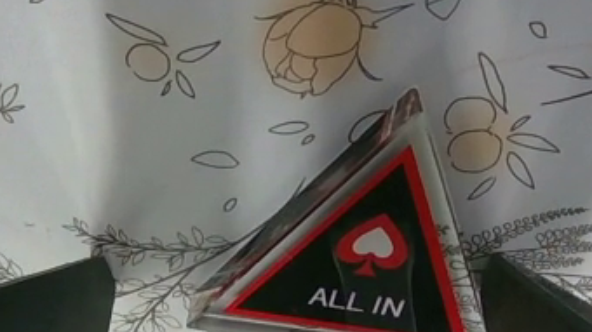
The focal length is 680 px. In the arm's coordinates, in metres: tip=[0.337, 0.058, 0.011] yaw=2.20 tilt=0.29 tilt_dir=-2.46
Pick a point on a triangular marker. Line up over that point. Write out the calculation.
Triangular marker: pixel (359, 263)
Going straight down, the gripper lands at: (293, 275)
Offset right in the image ~ 0.013 m
Offset up in the image ~ 0.008 m
Image right, in the arm's axes = (cos(yaw), sin(yaw)) = (cos(2.20), sin(2.20)) = (-0.589, 0.808)
Image up, in the arm's axes = (-sin(yaw), cos(yaw)) = (-0.808, -0.589)
Move = offset right * image right + offset up * image up = 0.013 * (-0.589, 0.808) + 0.008 * (-0.808, -0.589) = (-0.014, 0.006) m
Goal = tip + move = (0.337, 0.058) + (-0.014, 0.006) = (0.323, 0.064) m
Distance to move = sqrt((-0.014)**2 + 0.006**2) = 0.015 m
Lined up before moving (within 0.02 m)? 0.015 < 0.02, so yes
